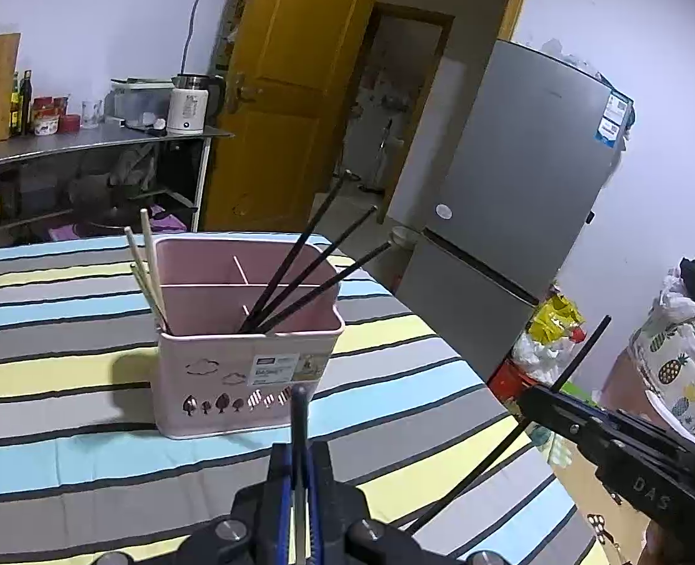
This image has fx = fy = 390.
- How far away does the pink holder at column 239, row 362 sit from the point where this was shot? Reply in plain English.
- Its depth is about 10.6in.
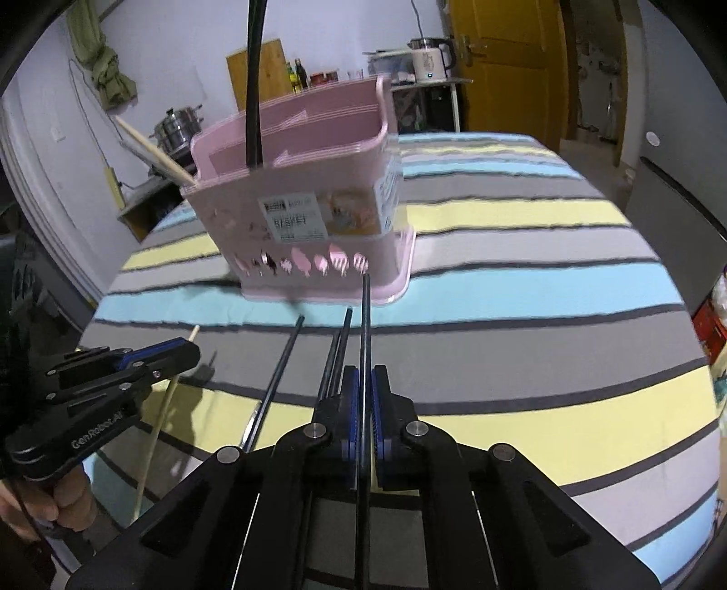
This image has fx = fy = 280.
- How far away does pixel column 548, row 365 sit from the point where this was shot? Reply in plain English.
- Its depth is about 5.3in.
